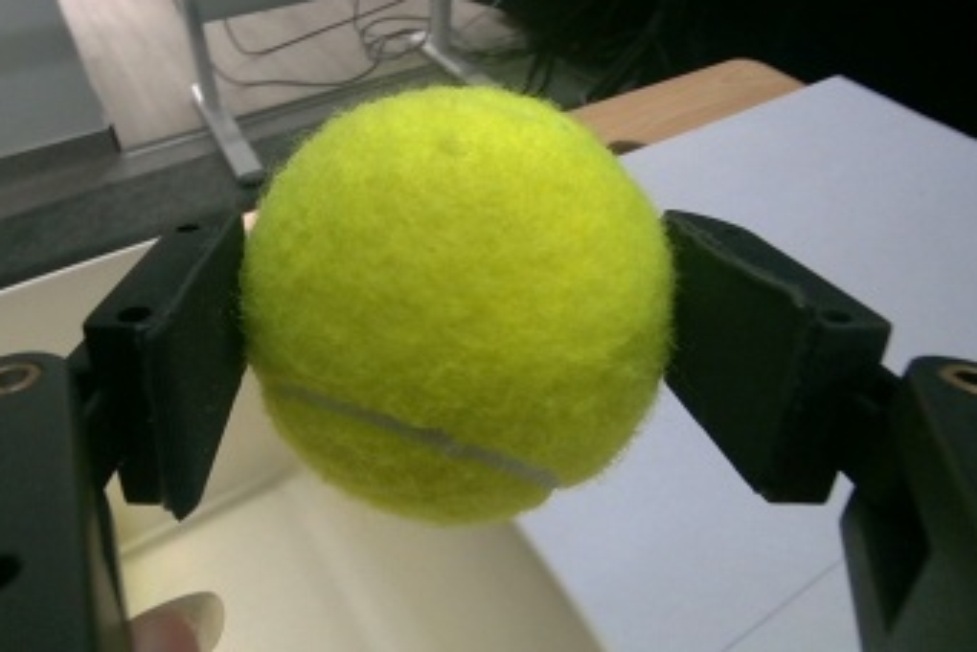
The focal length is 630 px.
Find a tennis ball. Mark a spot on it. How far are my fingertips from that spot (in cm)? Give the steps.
Where the fingertips would meet: pixel (437, 280), depth ≈ 10.8 cm
Tennis ball: pixel (458, 271), depth ≈ 8.5 cm
Ahead = object depth - fingertip depth = 8.5 - 10.8 = -2.3 cm
Right of the fingertips ≈ 0.2 cm
Down from the fingertips ≈ 0.0 cm
Total distance = sqrt(ahead^2 + right^2 + down^2) = sqrt((-2.3)^2 + 0.2^2 + 0.0^2) = 2.3 cm
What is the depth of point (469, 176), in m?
0.087
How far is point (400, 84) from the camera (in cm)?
200.9
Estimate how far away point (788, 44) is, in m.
1.386
